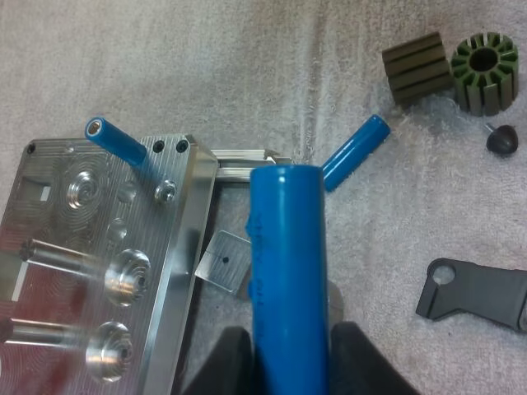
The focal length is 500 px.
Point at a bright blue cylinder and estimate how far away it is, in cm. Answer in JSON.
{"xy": [374, 131], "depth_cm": 36.3}
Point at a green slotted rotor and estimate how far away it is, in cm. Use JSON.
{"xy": [483, 65], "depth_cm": 32.3}
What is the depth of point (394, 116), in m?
0.376
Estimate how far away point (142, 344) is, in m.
0.341
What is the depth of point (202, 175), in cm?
38.4
